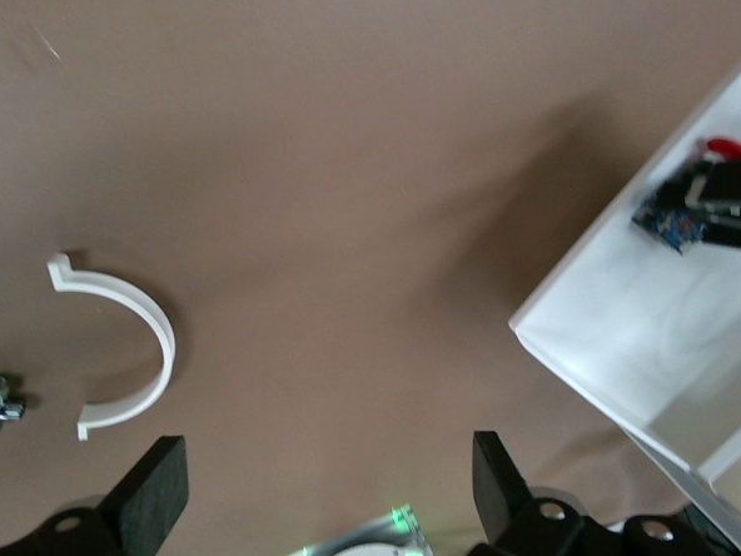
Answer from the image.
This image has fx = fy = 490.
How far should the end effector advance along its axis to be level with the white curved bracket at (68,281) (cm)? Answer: approx. 25.4 cm
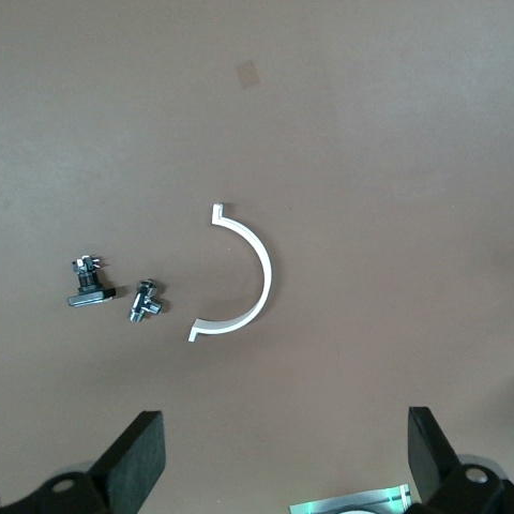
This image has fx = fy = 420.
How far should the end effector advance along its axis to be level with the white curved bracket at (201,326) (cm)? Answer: approx. 40.2 cm
